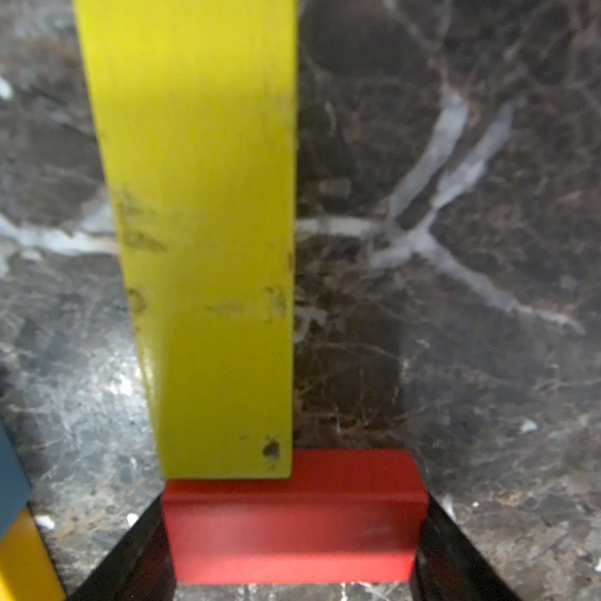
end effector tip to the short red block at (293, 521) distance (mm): 19
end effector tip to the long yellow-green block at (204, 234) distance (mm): 75
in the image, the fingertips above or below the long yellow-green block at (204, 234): below
